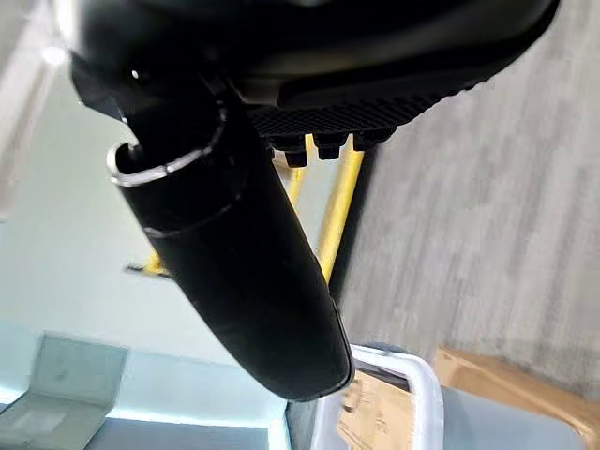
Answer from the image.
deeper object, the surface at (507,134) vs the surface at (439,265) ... The surface at (439,265).
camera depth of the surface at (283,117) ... 6.7 cm.
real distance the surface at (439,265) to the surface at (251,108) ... 112.9 cm.
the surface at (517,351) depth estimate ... 69.3 cm.
